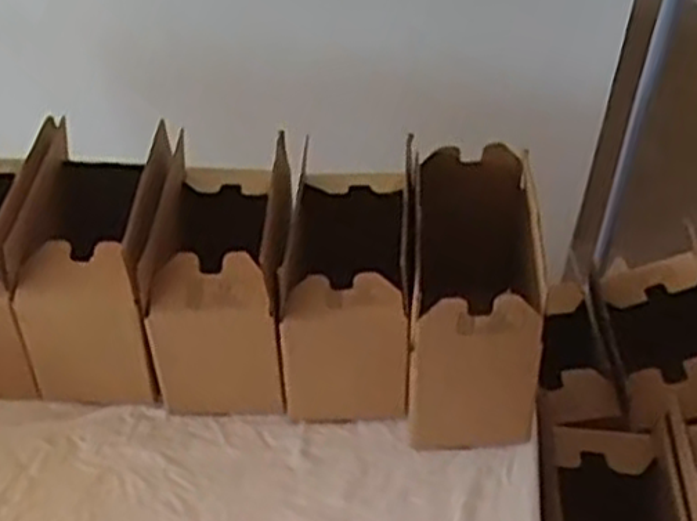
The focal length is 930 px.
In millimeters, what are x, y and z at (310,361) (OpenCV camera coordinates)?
(-32, 85, 779)

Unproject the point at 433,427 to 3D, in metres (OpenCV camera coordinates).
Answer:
(0.073, 0.143, 0.793)

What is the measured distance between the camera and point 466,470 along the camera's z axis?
79.8 cm

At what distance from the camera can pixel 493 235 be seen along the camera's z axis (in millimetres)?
900

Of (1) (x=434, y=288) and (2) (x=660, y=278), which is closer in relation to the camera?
(1) (x=434, y=288)

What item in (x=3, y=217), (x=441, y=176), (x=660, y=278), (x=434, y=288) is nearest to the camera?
(x=3, y=217)

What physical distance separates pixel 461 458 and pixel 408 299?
0.508 ft

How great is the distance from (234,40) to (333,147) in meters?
0.198

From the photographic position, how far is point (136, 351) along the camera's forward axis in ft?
2.605

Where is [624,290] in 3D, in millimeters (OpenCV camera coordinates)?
(323, 36, 1105)

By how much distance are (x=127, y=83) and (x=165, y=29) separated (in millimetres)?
133

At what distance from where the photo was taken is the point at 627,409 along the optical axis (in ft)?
3.160

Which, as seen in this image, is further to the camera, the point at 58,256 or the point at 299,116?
the point at 299,116

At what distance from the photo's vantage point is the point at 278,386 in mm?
816

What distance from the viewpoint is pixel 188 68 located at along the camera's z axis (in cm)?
117.3

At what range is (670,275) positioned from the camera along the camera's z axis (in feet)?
3.630

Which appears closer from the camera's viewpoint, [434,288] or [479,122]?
[434,288]

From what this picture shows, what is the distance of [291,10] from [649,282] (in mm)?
519

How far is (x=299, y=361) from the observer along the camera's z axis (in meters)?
0.783

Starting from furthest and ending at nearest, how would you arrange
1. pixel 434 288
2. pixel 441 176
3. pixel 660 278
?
pixel 660 278, pixel 434 288, pixel 441 176

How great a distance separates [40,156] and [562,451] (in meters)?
0.567

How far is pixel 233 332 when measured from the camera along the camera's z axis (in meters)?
0.768

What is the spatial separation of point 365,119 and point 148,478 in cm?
55.3
